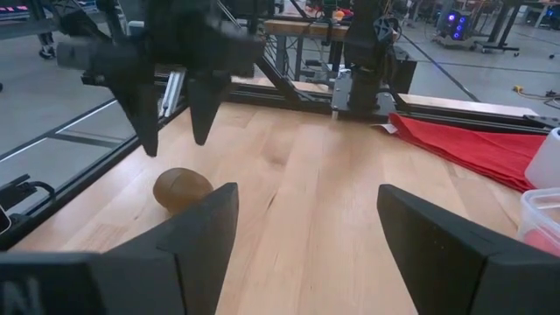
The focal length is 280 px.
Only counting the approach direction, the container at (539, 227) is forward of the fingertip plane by 11.6 cm.
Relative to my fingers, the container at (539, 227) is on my right.
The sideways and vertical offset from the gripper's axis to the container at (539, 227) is 22.1 cm to the right and 9.3 cm down.
